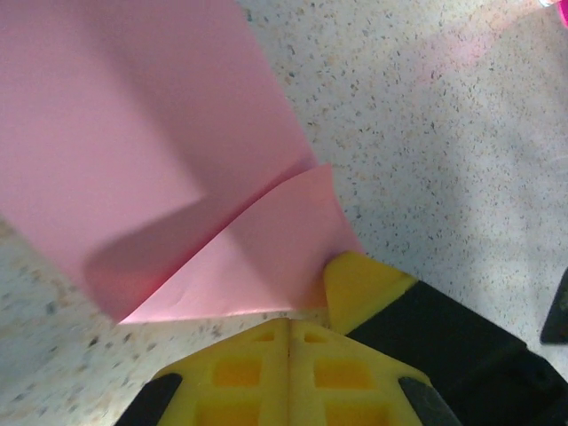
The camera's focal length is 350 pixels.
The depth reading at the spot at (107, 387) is 103 mm.
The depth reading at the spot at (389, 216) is 184 mm.
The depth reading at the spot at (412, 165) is 197 mm.
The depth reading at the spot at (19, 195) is 91 mm.
